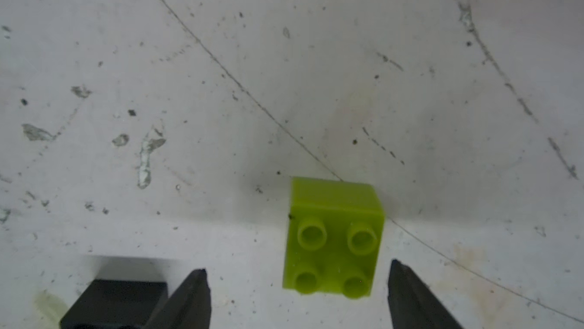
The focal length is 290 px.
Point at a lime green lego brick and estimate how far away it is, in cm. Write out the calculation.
Location: (337, 213)
Endpoints: (287, 234), (379, 243)
Apparent size = √((379 − 287)² + (243 − 234)²) = 92 px
True size ≈ 3.0 cm
Depth = focal length × true size / apparent size = 290 × 3.0 / 92 = 9.5 cm
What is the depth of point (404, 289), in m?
0.087
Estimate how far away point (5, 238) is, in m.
0.120
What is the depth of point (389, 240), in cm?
12.0
